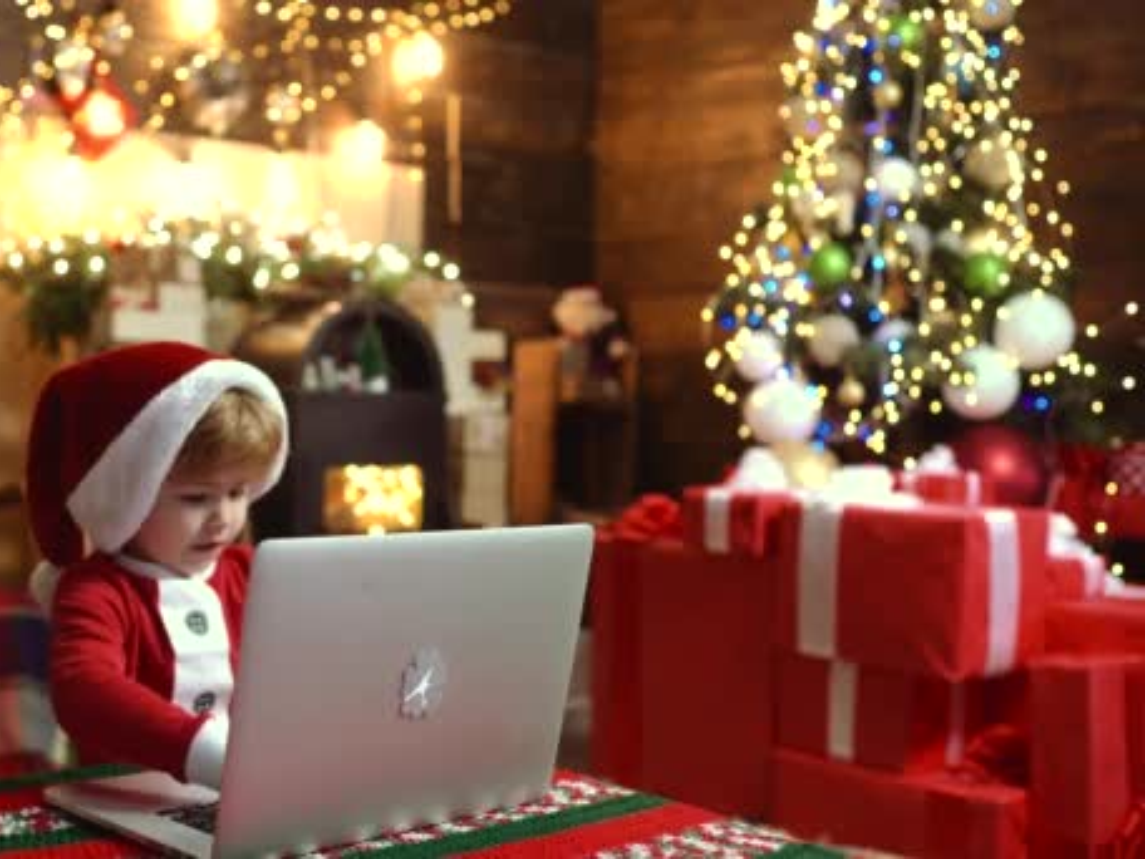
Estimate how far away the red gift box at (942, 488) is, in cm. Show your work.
Edges: (904, 487), (993, 487)
Real size ≈ 16.8 cm
Apparent size = 993 - 904 = 89 px
Focal length ≈ 1520 px
Distance from the camera = focal length × real size / apparent size = 1520 × 16.8 / 89 = 286.9 cm
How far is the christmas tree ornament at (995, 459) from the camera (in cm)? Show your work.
Edges: (957, 461), (1049, 461)
Real size ≈ 19.9 cm
Apparent size = 1049 - 957 = 92 px
Distance from the camera = focal length × real size / apparent size = 1520 × 19.9 / 92 = 328.8 cm
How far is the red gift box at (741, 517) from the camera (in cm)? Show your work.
Edges: (684, 494), (799, 502)
Real size ≈ 20.7 cm
Apparent size = √((799 - 684)² + (502 - 494)²) = 115 px
Distance from the camera = focal length × real size / apparent size = 1520 × 20.7 / 115 = 273.6 cm
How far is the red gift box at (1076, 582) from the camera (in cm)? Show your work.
Edges: (1046, 575), (1106, 575)
Real size ≈ 10.4 cm
Apparent size = 1106 - 1046 = 60 px
Distance from the camera = focal length × real size / apparent size = 1520 × 10.4 / 60 = 263.5 cm
